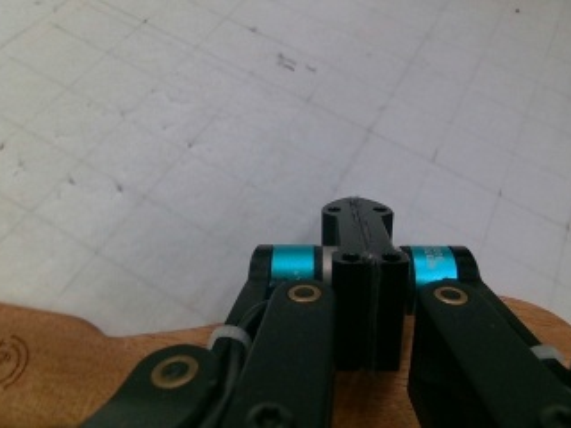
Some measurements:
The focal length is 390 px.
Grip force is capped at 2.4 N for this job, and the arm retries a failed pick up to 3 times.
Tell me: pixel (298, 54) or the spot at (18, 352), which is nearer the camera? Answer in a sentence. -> Of the spot at (18, 352) and pixel (298, 54), the one nearer the lens is the spot at (18, 352).
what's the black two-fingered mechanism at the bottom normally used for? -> gripping and holding objects
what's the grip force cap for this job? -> The grip force cap is 2.4 N.
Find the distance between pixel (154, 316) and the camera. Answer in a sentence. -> Pixel (154, 316) lies at roughly 10.4 cm from the camera.
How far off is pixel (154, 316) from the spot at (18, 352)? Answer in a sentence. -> The Euclidean distance from the spot at (18, 352) to pixel (154, 316) measures 2.9 cm.
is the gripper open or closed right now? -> The gripper is closed, with its two black fingers pressed together.
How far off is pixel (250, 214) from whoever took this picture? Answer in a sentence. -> In camera coordinates, pixel (250, 214) has a depth of 11.7 cm.
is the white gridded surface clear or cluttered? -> clear, just a few marks
